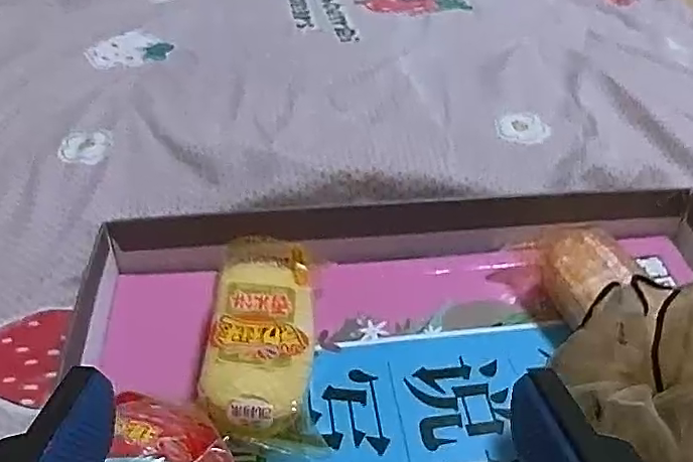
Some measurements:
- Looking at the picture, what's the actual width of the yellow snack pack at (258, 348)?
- ~3.9 cm
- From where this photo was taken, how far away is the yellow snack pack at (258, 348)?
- ~22.1 cm
